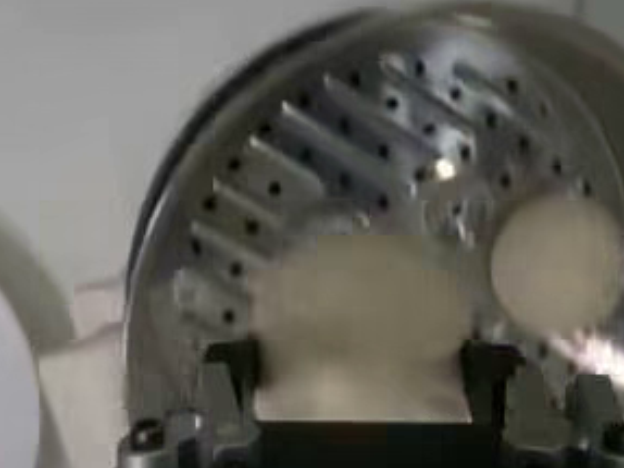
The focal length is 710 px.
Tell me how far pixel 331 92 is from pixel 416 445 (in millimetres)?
233

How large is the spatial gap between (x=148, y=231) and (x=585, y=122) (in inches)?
9.42

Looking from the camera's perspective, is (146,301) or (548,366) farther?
(548,366)

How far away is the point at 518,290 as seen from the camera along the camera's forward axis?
375 millimetres

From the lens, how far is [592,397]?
172mm

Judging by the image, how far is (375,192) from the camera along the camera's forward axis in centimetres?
37.7

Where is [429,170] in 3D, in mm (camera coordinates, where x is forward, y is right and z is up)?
(381, 63, 34)

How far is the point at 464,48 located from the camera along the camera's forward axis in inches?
14.40

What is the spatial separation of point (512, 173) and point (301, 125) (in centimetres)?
12.2

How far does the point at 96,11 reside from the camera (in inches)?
18.11

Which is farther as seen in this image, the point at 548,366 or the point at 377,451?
the point at 548,366

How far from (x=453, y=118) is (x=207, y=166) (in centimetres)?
13.2

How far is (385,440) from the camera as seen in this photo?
0.163 metres

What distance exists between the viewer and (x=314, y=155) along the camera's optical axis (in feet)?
1.199

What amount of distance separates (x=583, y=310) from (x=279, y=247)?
16.1 centimetres

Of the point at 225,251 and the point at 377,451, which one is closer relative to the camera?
the point at 377,451

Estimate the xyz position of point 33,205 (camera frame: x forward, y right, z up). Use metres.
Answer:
(0.478, -0.186, 0.019)

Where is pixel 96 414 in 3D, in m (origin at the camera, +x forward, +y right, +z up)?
(0.313, -0.093, -0.077)

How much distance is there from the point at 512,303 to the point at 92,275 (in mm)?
282

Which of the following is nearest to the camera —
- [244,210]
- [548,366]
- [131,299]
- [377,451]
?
[377,451]

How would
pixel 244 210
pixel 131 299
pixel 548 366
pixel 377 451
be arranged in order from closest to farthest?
1. pixel 377 451
2. pixel 131 299
3. pixel 244 210
4. pixel 548 366

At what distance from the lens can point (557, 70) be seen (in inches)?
14.39

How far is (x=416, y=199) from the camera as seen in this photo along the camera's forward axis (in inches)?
15.06
